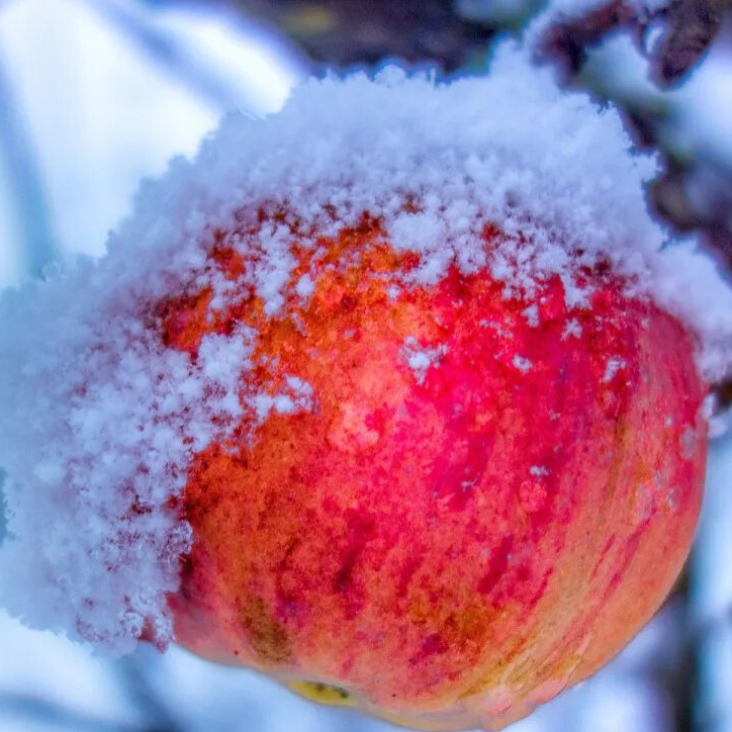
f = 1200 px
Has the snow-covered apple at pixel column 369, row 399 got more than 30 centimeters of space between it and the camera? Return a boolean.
False
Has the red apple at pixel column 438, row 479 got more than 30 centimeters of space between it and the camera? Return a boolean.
False
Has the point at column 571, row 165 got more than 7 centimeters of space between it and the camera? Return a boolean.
True
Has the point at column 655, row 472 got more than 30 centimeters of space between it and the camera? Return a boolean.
False
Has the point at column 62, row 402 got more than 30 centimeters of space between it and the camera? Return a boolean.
False
